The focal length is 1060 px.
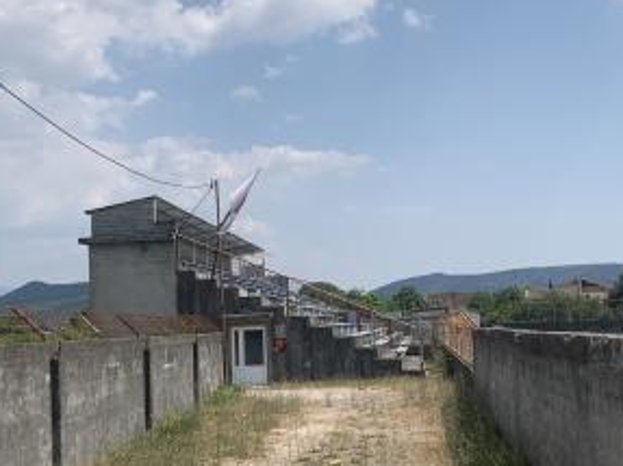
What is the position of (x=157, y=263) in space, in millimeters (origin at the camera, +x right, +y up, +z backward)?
(-4654, -927, -31837)

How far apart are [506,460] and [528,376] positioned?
0.98 meters

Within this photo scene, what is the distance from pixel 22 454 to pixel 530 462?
207 inches

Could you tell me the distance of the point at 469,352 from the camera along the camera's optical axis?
22.8m

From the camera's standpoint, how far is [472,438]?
13.6 m

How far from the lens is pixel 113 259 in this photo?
32.3 meters

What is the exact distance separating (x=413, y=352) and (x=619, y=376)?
86.3 ft

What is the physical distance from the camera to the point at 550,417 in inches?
376

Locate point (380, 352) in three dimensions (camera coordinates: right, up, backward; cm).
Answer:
(191, -330, -2915)

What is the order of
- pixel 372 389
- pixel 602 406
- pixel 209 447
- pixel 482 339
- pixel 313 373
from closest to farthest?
pixel 602 406 < pixel 209 447 < pixel 482 339 < pixel 372 389 < pixel 313 373

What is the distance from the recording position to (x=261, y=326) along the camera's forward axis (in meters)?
29.4

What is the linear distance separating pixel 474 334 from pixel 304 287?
491 inches

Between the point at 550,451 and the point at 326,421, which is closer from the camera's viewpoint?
the point at 550,451

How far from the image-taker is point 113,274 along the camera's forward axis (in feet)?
106

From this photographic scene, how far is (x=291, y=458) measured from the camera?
531 inches

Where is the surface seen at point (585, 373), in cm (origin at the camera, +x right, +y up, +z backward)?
(195, -101, -756)

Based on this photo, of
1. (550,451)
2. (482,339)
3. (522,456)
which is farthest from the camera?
(482,339)

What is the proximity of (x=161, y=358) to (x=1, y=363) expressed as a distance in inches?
299

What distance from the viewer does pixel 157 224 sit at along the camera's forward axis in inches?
1267

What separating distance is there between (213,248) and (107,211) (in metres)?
3.88

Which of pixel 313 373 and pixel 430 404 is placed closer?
pixel 430 404

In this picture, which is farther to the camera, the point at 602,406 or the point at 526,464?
the point at 526,464

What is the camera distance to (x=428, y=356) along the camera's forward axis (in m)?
33.6
